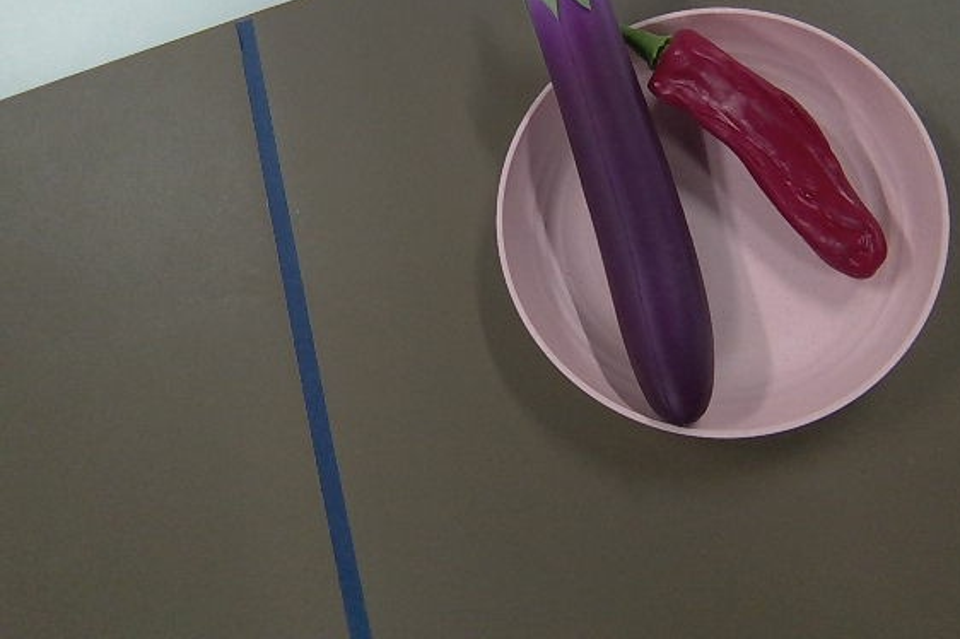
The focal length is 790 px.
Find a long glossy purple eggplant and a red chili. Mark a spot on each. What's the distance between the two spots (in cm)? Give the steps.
Long glossy purple eggplant: at (643, 236), depth: about 34.2 cm
Red chili: at (783, 147), depth: about 35.0 cm
Gap across the image: about 7.4 cm
Depth gap = 35.0 - 34.2 = 0.8 cm
Total distance = sqrt(gap across the image^2 + depth gap^2) = sqrt(7.4^2 + 0.8^2) = 7.4 cm
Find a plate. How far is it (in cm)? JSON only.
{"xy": [807, 335], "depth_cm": 36.2}
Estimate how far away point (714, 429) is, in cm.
34.4
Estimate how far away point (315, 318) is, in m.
0.403
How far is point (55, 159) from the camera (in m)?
0.447
